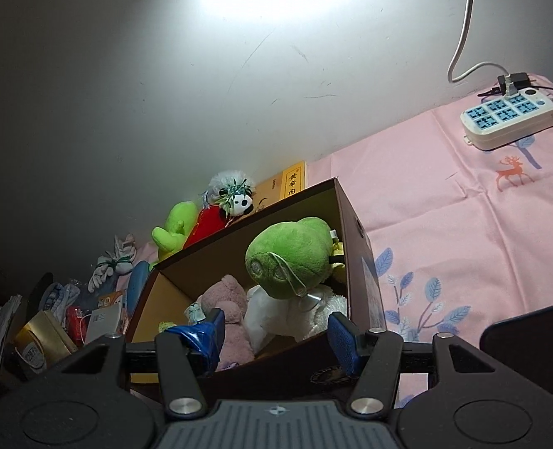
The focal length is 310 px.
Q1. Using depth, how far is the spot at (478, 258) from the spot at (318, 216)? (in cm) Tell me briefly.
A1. roughly 20.4 centimetres

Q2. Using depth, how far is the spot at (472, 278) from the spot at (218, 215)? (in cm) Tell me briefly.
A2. roughly 50.9 centimetres

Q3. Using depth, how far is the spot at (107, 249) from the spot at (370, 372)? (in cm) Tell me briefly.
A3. roughly 104.0 centimetres

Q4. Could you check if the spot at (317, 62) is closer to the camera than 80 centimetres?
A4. yes

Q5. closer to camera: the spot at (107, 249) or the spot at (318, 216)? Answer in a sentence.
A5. It looks like the spot at (318, 216) is nearer.

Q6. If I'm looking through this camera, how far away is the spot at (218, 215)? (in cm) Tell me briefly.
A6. 65.8 centimetres, roughly.

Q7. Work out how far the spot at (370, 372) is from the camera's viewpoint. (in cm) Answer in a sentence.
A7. It's roughly 6.8 centimetres from the lens.

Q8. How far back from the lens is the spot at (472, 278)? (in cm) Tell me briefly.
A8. Close to 27.9 centimetres.

